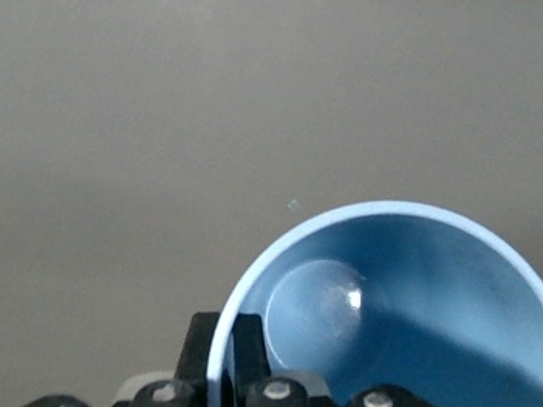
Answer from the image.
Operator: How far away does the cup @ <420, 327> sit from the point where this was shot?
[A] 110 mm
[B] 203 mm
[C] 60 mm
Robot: B
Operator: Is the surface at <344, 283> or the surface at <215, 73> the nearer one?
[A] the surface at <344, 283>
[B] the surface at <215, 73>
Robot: A
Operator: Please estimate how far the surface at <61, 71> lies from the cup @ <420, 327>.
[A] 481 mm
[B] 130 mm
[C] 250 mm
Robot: A
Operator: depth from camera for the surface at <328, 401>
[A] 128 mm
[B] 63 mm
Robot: A
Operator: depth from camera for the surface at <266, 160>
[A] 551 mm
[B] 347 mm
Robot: A
